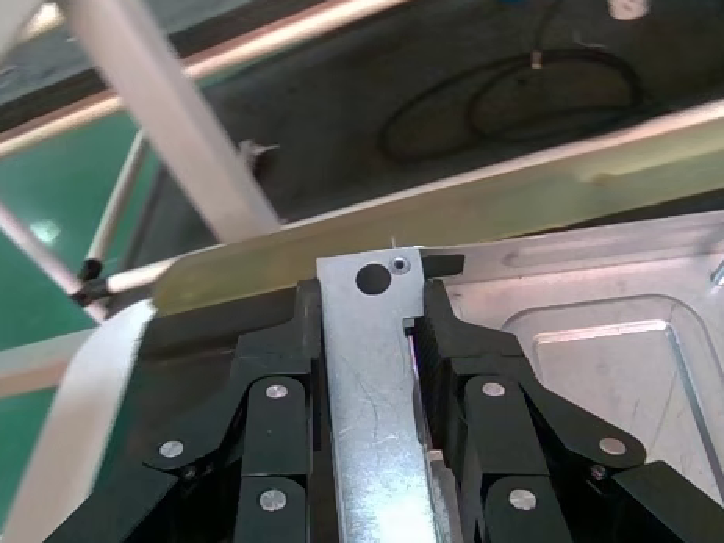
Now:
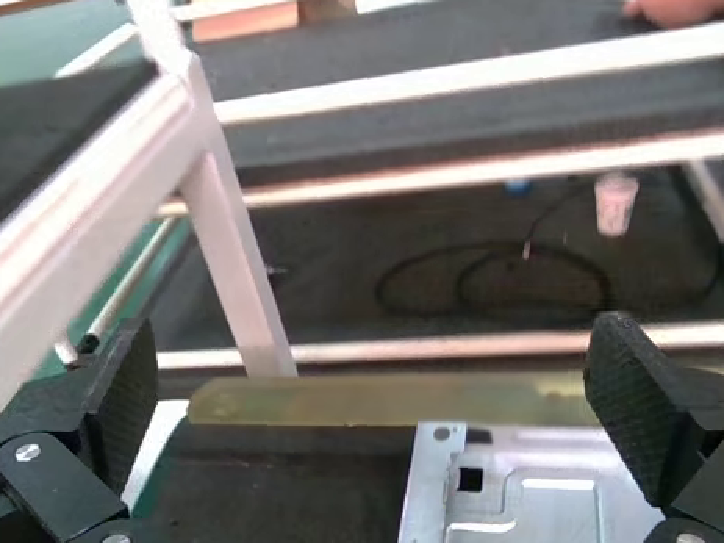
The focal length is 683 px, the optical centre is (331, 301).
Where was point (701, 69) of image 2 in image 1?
out of view
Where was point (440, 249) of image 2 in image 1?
[440, 83]
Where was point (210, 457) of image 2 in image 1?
[183, 352]
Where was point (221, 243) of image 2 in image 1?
[148, 93]
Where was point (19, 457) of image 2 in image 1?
on the gripper
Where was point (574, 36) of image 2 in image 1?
out of view
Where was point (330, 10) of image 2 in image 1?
out of view
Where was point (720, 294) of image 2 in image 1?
out of view
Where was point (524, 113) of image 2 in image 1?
out of view
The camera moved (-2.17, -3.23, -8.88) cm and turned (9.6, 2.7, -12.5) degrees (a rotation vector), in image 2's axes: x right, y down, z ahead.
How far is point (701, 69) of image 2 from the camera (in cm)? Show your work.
Same point in image 1: out of view, so can't triangulate
Depth by eye ≈ 77.8 cm
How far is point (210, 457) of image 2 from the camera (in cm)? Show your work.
Same point in image 1: (183, 352)
Lens distortion: small
With the camera's turn undone = (183, 352) rotated by (-9.6, -2.7, 12.5) degrees = (125, 432)
Parallax in x = 125 − 210 = -85 px
Pixels from centre = 125 − 331 = -206 px
Depth = (focal length × move right − pixels from centre × move ahead) ÷ parallax = (683 × (-2.17) − (-206) × (-8.88)) ÷ (-85) = (-1482.11 − 1829.28) ÷ (-85) = -3311.39 ÷ (-85) = 39.0 cm
